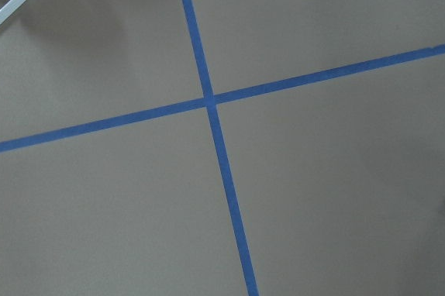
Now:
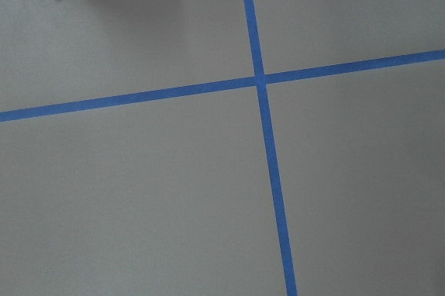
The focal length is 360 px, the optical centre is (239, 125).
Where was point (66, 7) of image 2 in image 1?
[6, 42]
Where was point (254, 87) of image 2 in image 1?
[204, 109]
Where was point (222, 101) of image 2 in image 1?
[173, 126]
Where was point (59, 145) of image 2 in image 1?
[9, 184]
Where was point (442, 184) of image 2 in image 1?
[399, 190]
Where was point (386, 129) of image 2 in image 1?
[339, 140]
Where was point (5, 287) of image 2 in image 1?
out of view
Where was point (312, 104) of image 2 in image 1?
[263, 121]
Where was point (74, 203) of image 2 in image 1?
[29, 242]
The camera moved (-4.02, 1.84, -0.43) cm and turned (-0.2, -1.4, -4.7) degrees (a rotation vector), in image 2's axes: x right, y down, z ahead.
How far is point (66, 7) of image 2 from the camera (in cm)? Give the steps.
In image 1: (6, 42)
Lens distortion: small
Corrected for the turn = (6, 42) rotated by (0.2, 1.4, 4.7) degrees = (26, 24)
Shift in x = 26 - 66 = -40 px
Pixels from centre = 26 - 239 = -213 px
Depth = (focal length · move right - pixels from centre · move ahead) / shift = (360 · (-4.02) - (-213) · (-0.43)) / (-40) = (-1447.2 - 91.59) / (-40) = -1538.79 / (-40) = 38.5 cm
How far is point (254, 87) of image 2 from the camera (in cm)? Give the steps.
In image 1: (204, 109)
Lens distortion: small
Corrected for the turn = (204, 109) rotated by (0.2, 1.4, 4.7) degrees = (214, 105)
Shift in x = 214 - 254 = -40 px
Pixels from centre = 214 - 239 = -25 px
Depth = (focal length · move right - pixels from centre · move ahead) / shift = (360 · (-4.02) - (-25) · (-0.43)) / (-40) = (-1447.2 - 10.75) / (-40) = -1457.95 / (-40) = 36.4 cm
